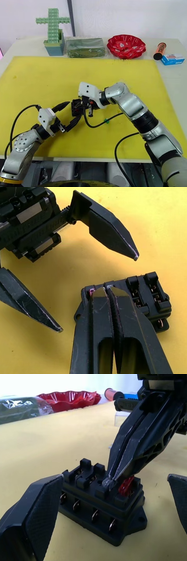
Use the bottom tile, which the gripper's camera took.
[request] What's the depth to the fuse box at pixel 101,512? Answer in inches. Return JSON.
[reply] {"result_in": 4.5}
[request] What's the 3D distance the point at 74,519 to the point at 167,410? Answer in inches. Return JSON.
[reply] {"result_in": 4.3}
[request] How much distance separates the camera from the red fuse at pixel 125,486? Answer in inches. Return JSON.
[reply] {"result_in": 4.2}
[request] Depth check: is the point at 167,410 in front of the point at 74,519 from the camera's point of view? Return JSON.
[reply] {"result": true}
